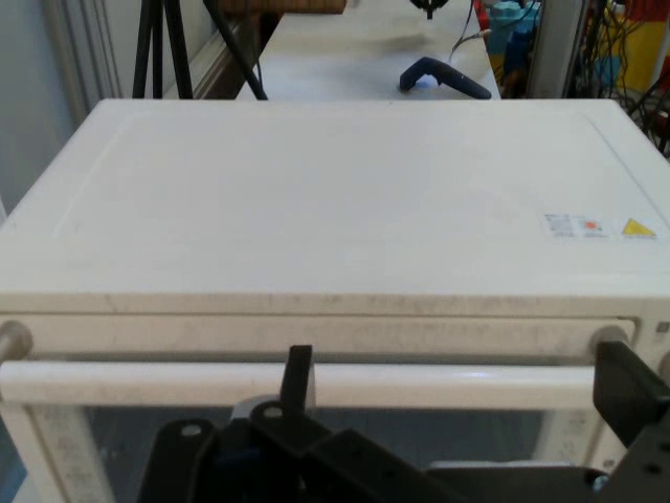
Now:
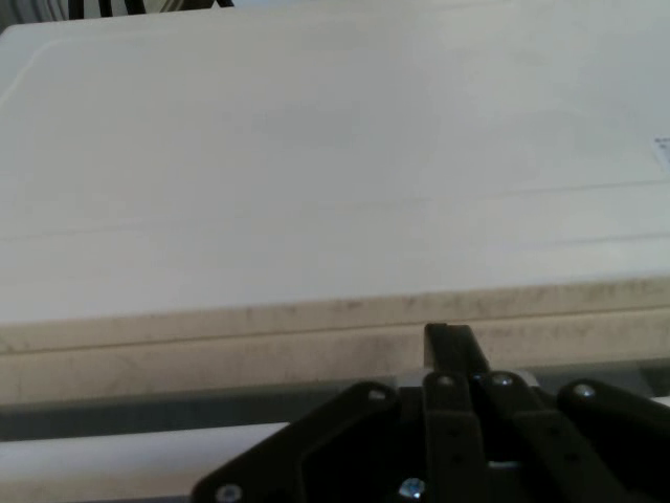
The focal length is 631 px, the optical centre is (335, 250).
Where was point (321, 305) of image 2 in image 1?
[316, 297]
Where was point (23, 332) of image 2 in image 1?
[127, 299]
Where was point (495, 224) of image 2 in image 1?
[432, 259]
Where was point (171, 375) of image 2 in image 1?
[214, 339]
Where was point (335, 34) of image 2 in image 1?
[343, 126]
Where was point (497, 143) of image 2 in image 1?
[443, 209]
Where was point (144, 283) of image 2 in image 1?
[205, 276]
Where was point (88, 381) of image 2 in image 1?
[160, 338]
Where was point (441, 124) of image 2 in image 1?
[408, 194]
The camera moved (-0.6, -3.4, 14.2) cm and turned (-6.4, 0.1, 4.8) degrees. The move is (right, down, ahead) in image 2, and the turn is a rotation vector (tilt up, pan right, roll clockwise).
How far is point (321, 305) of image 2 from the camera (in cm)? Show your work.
Match in image 1: (316, 297)
Lens distortion: small
Without the rotation = (316, 297) rotated by (6.4, -0.1, -4.8) degrees = (316, 228)
Disparity in y = 228 - 305 = -77 px
Pixels from centre = 228 - 250 = -22 px
Depth = (focal length * move down - pixels from centre * move ahead) / disparity = (631 * (-3.4) - (-22) * 14.2) / (-77) = (-2145.4 - (-312.4)) / (-77) = -1833 / (-77) = 23.8 cm
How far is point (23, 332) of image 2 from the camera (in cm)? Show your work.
Match in image 1: (127, 299)
Lens distortion: small
Without the rotation = (127, 299) rotated by (6.4, -0.1, -4.8) degrees = (128, 246)
Disparity in x = 128 - 23 = 105 px
Pixels from centre = 128 - 335 = -207 px
Depth = (focal length * move right - pixels from centre * move ahead) / disparity = (631 * (-0.6) - (-207) * 14.2) / 105 = (-378.6 - (-2939.4)) / 105 = 2560.8 / 105 = 24.4 cm
